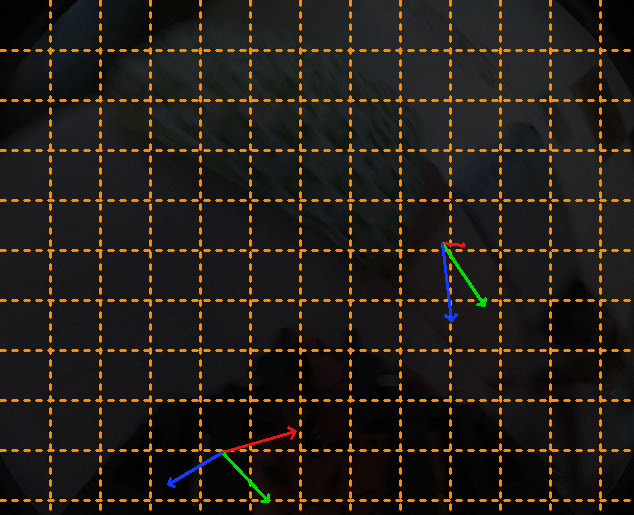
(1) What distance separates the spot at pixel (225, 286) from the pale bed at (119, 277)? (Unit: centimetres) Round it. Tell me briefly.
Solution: Around 9cm.
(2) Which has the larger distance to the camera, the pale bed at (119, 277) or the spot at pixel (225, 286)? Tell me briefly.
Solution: The spot at pixel (225, 286).
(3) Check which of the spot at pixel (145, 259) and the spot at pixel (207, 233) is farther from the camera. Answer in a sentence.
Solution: The spot at pixel (207, 233) is deeper.
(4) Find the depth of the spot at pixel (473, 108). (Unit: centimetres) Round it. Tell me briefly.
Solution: Roughly 49cm.
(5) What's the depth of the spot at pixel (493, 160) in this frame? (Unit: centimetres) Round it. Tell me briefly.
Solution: Roughly 54cm.
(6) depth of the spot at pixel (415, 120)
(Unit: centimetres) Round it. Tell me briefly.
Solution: 30cm or so.
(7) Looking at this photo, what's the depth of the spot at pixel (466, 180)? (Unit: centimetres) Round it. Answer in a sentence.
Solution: I'd say 62cm.
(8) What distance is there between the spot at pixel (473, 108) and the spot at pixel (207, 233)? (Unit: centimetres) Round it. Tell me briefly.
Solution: About 79cm.
